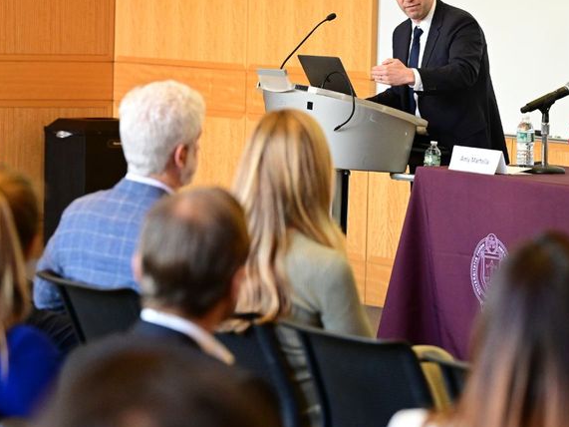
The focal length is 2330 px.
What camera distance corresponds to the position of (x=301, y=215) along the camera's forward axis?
5689 mm

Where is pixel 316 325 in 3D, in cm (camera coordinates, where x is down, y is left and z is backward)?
(27, -8, -565)

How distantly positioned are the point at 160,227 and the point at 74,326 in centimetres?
185

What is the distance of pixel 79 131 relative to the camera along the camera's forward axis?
15.3 m

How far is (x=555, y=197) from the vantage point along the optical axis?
810 cm

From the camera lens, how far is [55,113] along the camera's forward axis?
1612cm

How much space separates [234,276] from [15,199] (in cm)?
50

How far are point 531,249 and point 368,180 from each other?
10.7 metres

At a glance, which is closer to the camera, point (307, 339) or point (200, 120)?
point (307, 339)

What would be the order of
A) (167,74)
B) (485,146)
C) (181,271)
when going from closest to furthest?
(181,271) → (485,146) → (167,74)

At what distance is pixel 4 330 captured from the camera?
4.09m

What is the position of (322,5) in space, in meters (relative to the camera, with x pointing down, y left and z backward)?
(-1.24, -0.23, -13.91)

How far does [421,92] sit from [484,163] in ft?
4.42

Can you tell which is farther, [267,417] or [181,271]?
[181,271]

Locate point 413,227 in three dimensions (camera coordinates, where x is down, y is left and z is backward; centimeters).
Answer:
(6, -50, -906)

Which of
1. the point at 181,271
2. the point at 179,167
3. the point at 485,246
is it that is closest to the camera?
the point at 181,271

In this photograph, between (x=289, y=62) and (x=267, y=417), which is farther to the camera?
(x=289, y=62)

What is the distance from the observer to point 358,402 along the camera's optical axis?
523 centimetres

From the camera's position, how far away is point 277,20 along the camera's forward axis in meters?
14.3

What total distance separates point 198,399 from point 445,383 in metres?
3.26

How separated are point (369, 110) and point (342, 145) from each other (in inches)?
8.4

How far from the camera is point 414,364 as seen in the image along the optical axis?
4835 millimetres

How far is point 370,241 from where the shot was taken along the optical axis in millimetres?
13713
